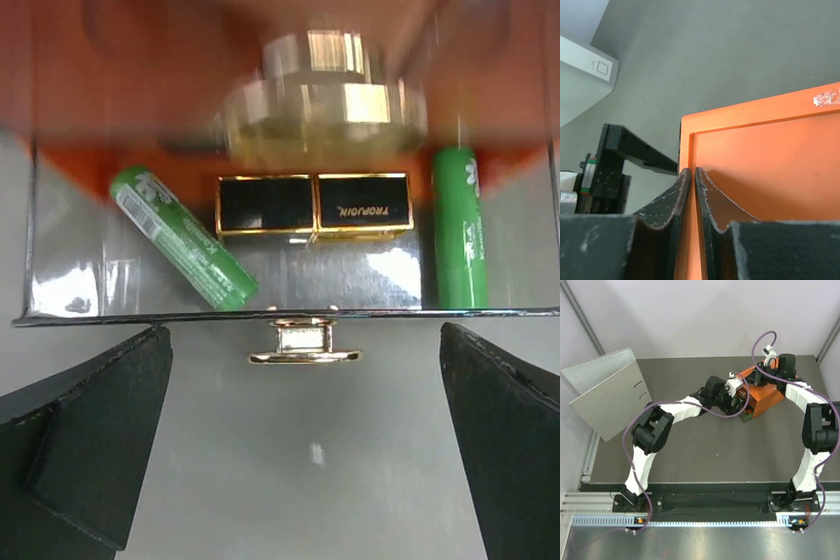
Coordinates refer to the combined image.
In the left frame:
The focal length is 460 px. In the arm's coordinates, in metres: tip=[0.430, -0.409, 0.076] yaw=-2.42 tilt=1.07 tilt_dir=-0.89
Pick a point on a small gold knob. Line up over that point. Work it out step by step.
Small gold knob: pixel (304, 345)
Where the gripper would land: (299, 340)
Error right in the picture ≈ 0.002 m
Error up in the picture ≈ -0.001 m
Picture right, in the arm's axes = (cos(yaw), sin(yaw)) = (cos(-2.42), sin(-2.42)) = (-0.751, -0.661)
Picture up, in the arm's axes = (-sin(yaw), cos(yaw)) = (0.661, -0.751)
Move = error right × picture right + error up × picture up = 0.002 × (-0.751, -0.661) + (-0.001) × (0.661, -0.751) = (-0.002, -0.001) m
Goal = tip + move = (0.430, -0.409) + (-0.002, -0.001) = (0.428, -0.410) m
Length of the move = √((-0.002)² + (-0.001)²) = 0.002 m
Lined up to begin with (within 0.02 m)? 0.002 < 0.02, so yes
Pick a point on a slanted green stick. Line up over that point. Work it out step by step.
Slanted green stick: pixel (183, 234)
Where the gripper would land: (299, 340)
Error right in the picture ≈ -0.045 m
Error up in the picture ≈ 0.041 m
Picture right, in the arm's axes = (cos(yaw), sin(yaw)) = (cos(-2.42), sin(-2.42)) = (-0.751, -0.661)
Picture up, in the arm's axes = (-sin(yaw), cos(yaw)) = (0.661, -0.751)
Move = error right × picture right + error up × picture up = -0.045 × (-0.751, -0.661) + 0.041 × (0.661, -0.751) = (0.061, -0.001) m
Goal = tip + move = (0.430, -0.409) + (0.061, -0.001) = (0.491, -0.410) m
Length of the move = √(0.061² + (-0.001)²) = 0.061 m
Lined up to begin with (within 0.02 m)? 0.061 ≥ 0.02, so no
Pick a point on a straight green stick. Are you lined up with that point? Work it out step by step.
Straight green stick: pixel (460, 229)
Where the gripper would land: (299, 340)
Error right in the picture ≈ 0.064 m
Error up in the picture ≈ 0.044 m
Picture right, in the arm's axes = (cos(yaw), sin(yaw)) = (cos(-2.42), sin(-2.42)) = (-0.751, -0.661)
Picture up, in the arm's axes = (-sin(yaw), cos(yaw)) = (0.661, -0.751)
Move = error right × picture right + error up × picture up = 0.064 × (-0.751, -0.661) + 0.044 × (0.661, -0.751) = (-0.019, -0.075) m
Goal = tip + move = (0.430, -0.409) + (-0.019, -0.075) = (0.411, -0.484) m
Length of the move = √((-0.019)² + (-0.075)²) = 0.077 m
Lined up (within 0.02 m)? 0.077 ≥ 0.02, so no
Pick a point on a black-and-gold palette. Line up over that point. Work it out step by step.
Black-and-gold palette: pixel (314, 205)
Where the gripper would land: (299, 340)
Error right in the picture ≈ 0.006 m
Error up in the picture ≈ 0.052 m
Picture right, in the arm's axes = (cos(yaw), sin(yaw)) = (cos(-2.42), sin(-2.42)) = (-0.751, -0.661)
Picture up, in the arm's axes = (-sin(yaw), cos(yaw)) = (0.661, -0.751)
Move = error right × picture right + error up × picture up = 0.006 × (-0.751, -0.661) + 0.052 × (0.661, -0.751) = (0.030, -0.043) m
Goal = tip + move = (0.430, -0.409) + (0.030, -0.043) = (0.460, -0.452) m
Length of the move = √(0.030² + (-0.043)²) = 0.052 m
Lined up to begin with (within 0.02 m)? 0.052 ≥ 0.02, so no
